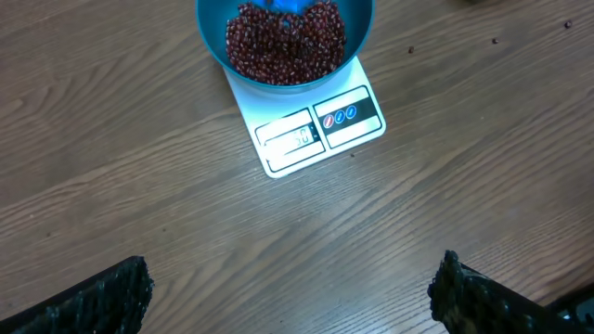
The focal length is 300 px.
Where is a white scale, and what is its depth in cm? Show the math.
Pixel: (306, 125)
Endpoints: (247, 127), (366, 78)
Apparent size = √((366 - 247)² + (127 - 78)²) = 129 px
Real size ≈ 15.2 cm
Distance = focal length × real size / apparent size = 300 × 15.2 / 129 = 35.3 cm
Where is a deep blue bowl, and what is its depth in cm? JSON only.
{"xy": [362, 13], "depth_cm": 30.5}
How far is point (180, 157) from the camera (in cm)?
36.7
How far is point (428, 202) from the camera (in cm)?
36.1
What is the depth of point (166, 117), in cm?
37.3
